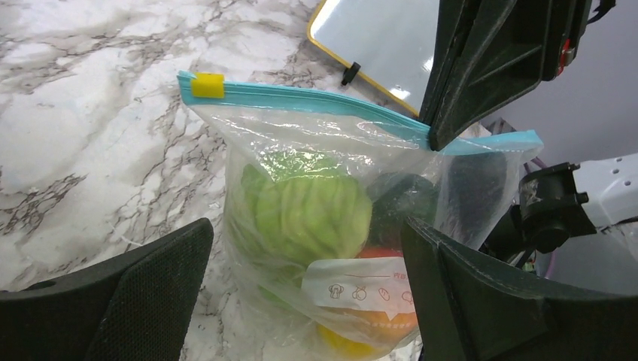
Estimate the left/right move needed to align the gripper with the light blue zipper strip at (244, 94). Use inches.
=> left 1.1 inches
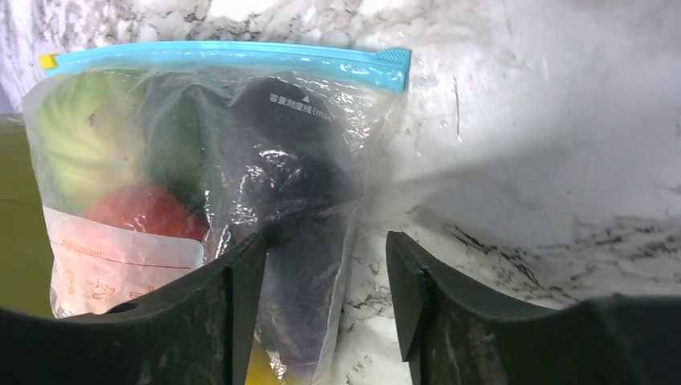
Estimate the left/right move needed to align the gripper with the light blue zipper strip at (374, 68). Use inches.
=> right 0.8 inches
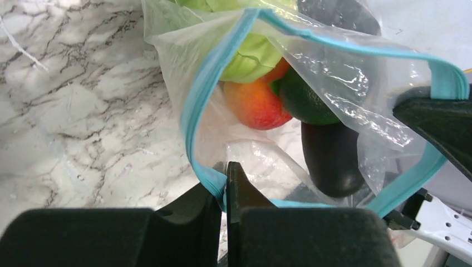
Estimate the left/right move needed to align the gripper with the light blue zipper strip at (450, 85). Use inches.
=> right 4.3 inches
